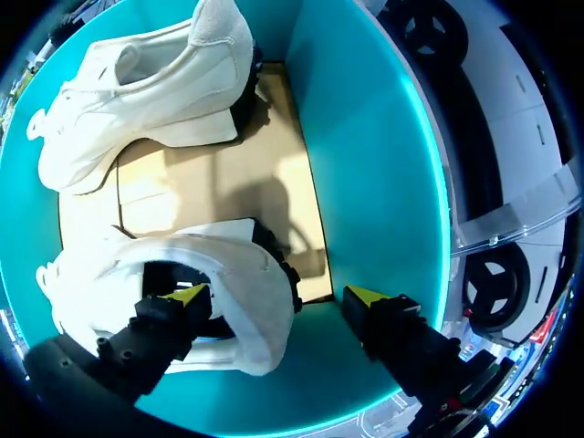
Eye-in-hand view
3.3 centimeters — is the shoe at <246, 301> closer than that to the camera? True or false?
false
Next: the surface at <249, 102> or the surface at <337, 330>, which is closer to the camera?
the surface at <337, 330>
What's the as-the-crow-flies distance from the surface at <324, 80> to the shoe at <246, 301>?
about 14.9 centimeters
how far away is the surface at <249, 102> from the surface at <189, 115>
about 6.5 centimeters
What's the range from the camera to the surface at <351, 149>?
about 11.1 centimeters
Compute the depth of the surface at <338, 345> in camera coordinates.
about 11.1 centimeters
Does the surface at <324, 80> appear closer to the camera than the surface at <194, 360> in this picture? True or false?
false
